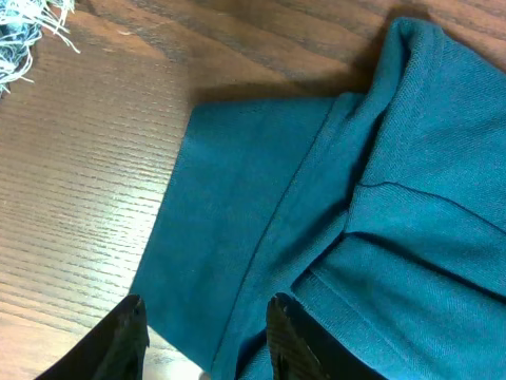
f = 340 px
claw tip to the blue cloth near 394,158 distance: 14.9 centimetres
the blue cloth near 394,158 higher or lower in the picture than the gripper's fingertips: higher
